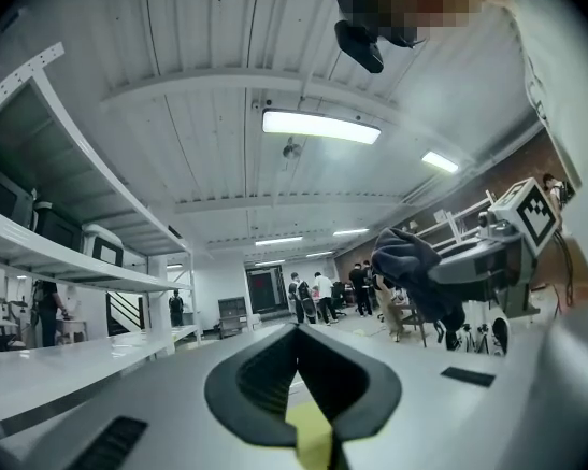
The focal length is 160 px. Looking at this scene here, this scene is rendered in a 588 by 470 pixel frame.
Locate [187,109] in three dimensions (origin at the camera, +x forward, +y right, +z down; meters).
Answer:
(1.163, -0.992, -1.213)

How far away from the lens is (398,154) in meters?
2.341

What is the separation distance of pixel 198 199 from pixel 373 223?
4835 millimetres

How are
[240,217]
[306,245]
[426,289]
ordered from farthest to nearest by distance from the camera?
[306,245]
[240,217]
[426,289]

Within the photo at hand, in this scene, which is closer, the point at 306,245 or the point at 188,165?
the point at 188,165

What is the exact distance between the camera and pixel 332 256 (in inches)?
212.25

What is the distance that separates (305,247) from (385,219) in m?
2.750

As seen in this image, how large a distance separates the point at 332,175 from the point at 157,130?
8.310ft

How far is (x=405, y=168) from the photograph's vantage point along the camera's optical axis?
8.936 ft

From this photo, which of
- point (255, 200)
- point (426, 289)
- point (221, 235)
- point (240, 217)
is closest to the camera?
point (426, 289)

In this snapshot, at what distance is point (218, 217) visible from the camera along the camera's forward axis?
318.0cm

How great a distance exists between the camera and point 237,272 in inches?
198.98

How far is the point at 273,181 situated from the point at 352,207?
2265 millimetres

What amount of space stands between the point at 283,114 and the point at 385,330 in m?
3.764

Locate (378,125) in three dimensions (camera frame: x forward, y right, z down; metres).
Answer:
(1.777, 1.101, -1.440)

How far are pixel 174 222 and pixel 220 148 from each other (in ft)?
5.079

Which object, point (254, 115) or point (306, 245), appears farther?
point (306, 245)

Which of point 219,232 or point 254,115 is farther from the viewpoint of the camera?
point 219,232

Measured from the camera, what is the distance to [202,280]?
462.9 centimetres

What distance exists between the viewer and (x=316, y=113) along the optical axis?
123.7cm

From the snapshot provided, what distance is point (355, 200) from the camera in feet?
11.158

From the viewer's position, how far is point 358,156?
91.47 inches

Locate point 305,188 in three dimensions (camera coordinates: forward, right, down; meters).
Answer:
(2.922, 0.217, -0.849)
